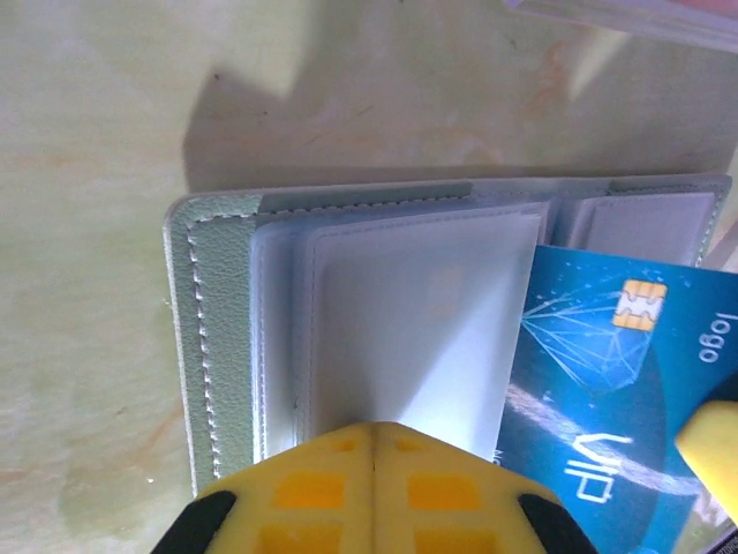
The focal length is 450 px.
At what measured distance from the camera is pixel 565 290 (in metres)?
0.10

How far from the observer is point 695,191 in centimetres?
13.2

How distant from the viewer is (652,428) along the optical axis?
0.10 metres

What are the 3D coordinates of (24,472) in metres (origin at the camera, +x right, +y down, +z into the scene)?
(-0.055, 0.032, 0.072)

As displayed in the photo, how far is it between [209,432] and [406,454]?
0.123 feet

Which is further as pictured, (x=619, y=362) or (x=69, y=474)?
(x=619, y=362)

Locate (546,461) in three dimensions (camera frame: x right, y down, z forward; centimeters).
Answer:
(4.6, 4.8, 11.6)

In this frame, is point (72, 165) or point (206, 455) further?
point (206, 455)

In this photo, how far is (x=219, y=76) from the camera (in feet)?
0.21

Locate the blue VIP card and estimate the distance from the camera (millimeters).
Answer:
(600, 392), 107 millimeters

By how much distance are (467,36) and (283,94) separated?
0.04 m

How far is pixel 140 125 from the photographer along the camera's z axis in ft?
0.20

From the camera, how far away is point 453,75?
83 millimetres

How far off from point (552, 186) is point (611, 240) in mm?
27

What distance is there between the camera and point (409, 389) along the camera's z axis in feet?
0.32

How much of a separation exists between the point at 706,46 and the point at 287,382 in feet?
0.44

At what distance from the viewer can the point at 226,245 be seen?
72 mm

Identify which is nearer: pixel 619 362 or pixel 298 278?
pixel 298 278
